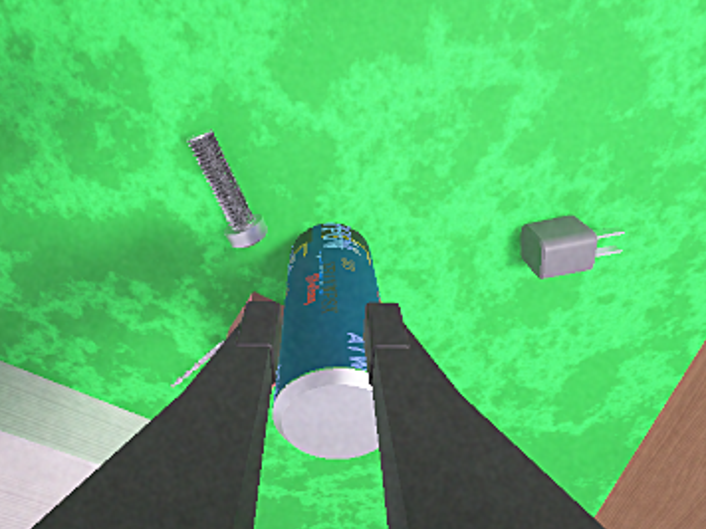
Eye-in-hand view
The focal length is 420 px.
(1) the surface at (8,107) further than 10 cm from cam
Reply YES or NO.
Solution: YES.
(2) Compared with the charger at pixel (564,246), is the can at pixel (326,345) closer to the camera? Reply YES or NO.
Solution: YES.
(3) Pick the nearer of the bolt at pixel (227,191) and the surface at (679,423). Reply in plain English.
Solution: Going with the bolt at pixel (227,191).
